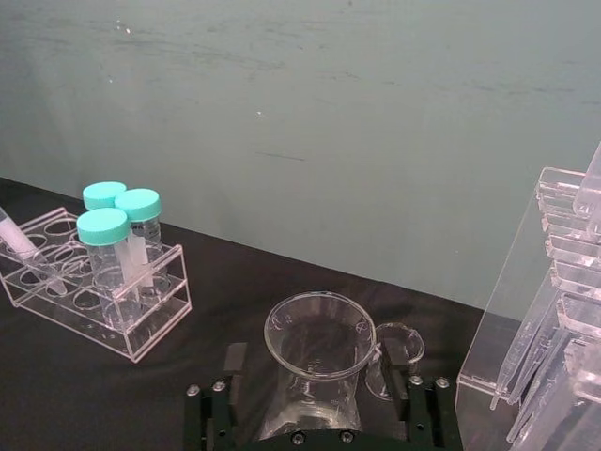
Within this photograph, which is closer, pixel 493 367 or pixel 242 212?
pixel 493 367

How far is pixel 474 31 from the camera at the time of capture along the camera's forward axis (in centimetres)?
55.9

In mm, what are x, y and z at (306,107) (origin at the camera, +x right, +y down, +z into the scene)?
(15, -234, 727)

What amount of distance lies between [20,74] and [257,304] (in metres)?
1.065

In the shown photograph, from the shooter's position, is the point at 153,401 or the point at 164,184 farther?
the point at 164,184

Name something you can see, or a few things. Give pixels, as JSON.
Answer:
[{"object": "small clear glass beaker", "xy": [377, 375]}, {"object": "clear conical glass flask", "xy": [315, 362]}]

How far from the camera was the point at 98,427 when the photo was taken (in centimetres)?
26.0

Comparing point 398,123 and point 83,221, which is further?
point 398,123

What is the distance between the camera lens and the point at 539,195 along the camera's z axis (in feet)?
0.672

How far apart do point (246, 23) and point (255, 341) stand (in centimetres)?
60.8

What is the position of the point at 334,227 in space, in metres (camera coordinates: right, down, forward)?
(0.082, 0.003, 0.848)

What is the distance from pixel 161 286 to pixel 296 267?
156 millimetres

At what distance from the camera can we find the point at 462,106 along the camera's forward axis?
2.026 feet

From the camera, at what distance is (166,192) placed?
1001mm

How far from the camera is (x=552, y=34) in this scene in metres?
0.524

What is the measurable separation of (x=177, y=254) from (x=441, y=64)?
0.522m

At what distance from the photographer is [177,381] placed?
0.966 feet

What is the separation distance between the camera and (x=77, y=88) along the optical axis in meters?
0.938
